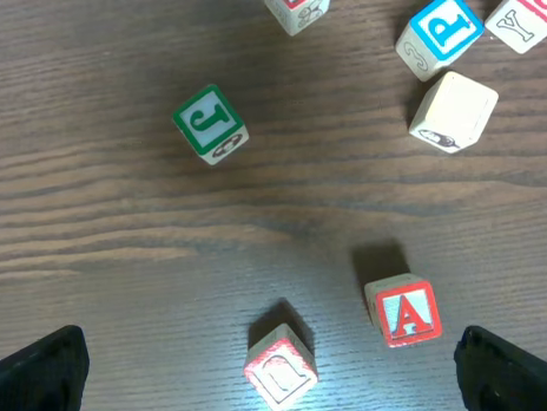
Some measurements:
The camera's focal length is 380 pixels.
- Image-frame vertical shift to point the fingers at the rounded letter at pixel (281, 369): Down.
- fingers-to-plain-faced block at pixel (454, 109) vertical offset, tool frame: Up 3.3 cm.
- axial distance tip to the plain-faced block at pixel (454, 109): 13.4 cm.
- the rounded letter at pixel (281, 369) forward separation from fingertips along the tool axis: 7.3 cm.
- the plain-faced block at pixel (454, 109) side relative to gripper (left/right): Right.
